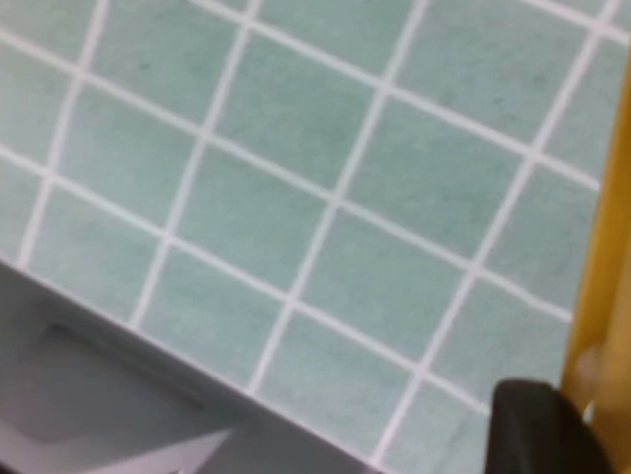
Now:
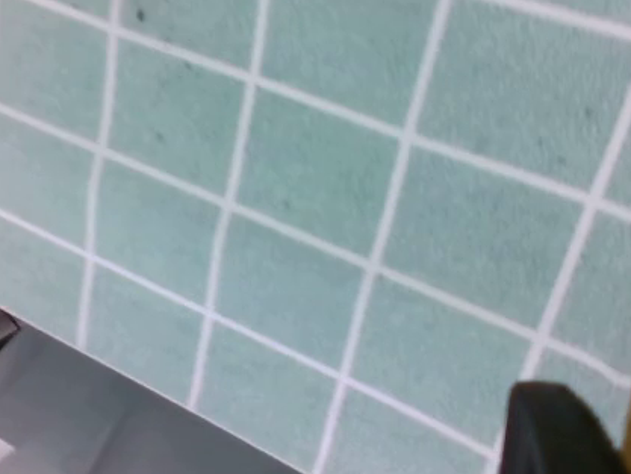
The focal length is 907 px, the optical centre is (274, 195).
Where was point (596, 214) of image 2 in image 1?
[535, 165]
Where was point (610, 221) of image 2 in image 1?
[546, 172]
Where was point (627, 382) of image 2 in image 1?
[542, 305]
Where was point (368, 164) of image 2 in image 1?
[344, 108]
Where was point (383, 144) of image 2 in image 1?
[361, 91]
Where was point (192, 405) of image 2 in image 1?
[135, 324]
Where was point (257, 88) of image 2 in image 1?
[251, 30]
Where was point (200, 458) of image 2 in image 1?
[91, 395]
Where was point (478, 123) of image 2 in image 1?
[448, 80]
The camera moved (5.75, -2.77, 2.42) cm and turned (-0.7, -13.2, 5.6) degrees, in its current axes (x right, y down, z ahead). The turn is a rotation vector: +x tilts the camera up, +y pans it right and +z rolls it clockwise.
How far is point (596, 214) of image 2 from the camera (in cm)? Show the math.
Match in image 1: (535, 165)
Lens distortion: small
Without the rotation = (535, 165) rotated by (0.7, 13.2, -5.6) degrees = (777, 111)
Shift in x = 777 − 596 = 181 px
Pixels from centre = 777 − 274 = 503 px
Depth = (focal length × move right − pixels from centre × move ahead) ÷ shift = (907 × 5.75 − 503 × 2.42) ÷ 181 = (5215.25 − 1217.26) ÷ 181 = 3997.99 ÷ 181 = 22.1 cm
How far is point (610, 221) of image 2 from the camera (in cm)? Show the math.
Match in image 1: (546, 172)
Lens distortion: small
Without the rotation = (546, 172) rotated by (0.7, 13.2, -5.6) degrees = (791, 118)
Shift in x = 791 − 610 = 181 px
Pixels from centre = 791 − 274 = 517 px
Depth = (focal length × move right − pixels from centre × move ahead) ÷ shift = (907 × 5.75 − 517 × 2.42) ÷ 181 = (5215.25 − 1251.14) ÷ 181 = 3964.11 ÷ 181 = 21.9 cm
